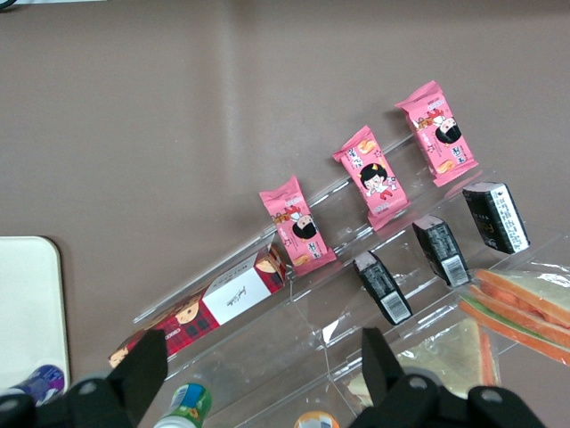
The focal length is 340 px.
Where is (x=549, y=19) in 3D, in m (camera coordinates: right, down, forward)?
(0.357, -0.268, 0.468)

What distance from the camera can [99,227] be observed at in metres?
0.52

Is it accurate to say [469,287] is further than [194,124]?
No

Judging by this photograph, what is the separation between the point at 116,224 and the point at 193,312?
210 mm

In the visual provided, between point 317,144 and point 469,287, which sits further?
point 317,144

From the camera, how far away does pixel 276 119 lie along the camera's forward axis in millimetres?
494

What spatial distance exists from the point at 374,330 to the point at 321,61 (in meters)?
0.44

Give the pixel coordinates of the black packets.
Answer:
[441,253]

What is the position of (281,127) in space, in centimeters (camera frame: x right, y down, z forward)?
(-1.0, -12.5, 49.5)

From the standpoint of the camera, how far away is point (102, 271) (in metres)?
0.53

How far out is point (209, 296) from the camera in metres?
0.41

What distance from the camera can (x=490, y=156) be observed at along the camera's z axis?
48.8 cm

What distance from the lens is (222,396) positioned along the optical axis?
1.737ft

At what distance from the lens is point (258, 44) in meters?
0.48

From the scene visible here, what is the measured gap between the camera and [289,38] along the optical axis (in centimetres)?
48.3

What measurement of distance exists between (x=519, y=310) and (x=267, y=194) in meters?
0.30

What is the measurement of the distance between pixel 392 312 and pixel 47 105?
1.828ft
